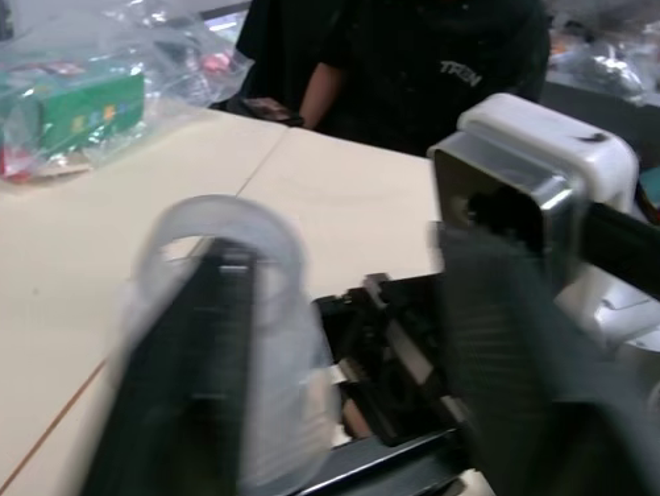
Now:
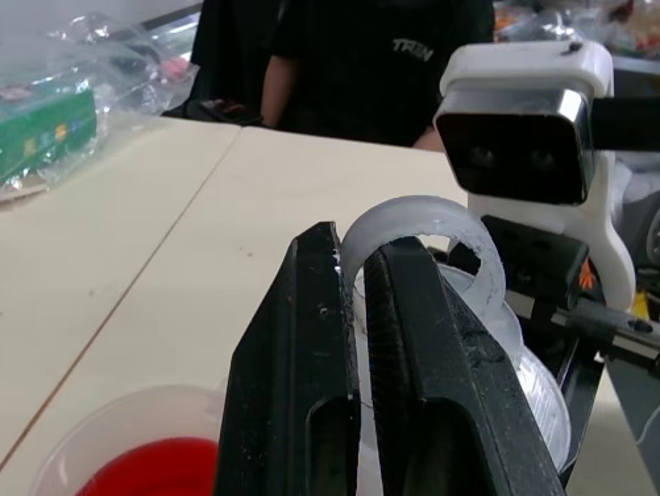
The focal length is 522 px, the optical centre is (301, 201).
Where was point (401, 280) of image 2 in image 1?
on the gripper
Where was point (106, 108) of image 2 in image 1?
[156, 94]
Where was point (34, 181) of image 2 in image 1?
[79, 159]
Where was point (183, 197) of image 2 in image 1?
[228, 192]
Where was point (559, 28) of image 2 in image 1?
[611, 61]
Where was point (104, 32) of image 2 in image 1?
[161, 17]
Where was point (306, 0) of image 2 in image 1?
[358, 7]
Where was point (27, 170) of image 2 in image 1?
[73, 148]
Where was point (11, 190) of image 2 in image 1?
[55, 166]
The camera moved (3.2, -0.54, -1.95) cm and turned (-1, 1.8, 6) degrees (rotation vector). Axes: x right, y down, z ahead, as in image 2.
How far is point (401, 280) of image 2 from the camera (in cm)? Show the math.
In image 1: it moves with the camera, so can't triangulate
Estimated depth ≈ 7.6 cm
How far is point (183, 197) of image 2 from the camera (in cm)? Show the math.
In image 1: (228, 192)
Lens distortion: small
With the camera's turn undone = (228, 192) rotated by (1, -1.8, -6) degrees = (210, 191)
Disparity in x = 210 - 183 = 27 px
Pixels from centre = 210 - 301 = -91 px
Depth = (focal length · move right - pixels from centre · move ahead) / disparity = (522 · 3.2 - (-91) · (-1.95)) / 27 = (1670.4 - 177.45) / 27 = 1492.95 / 27 = 55.3 cm
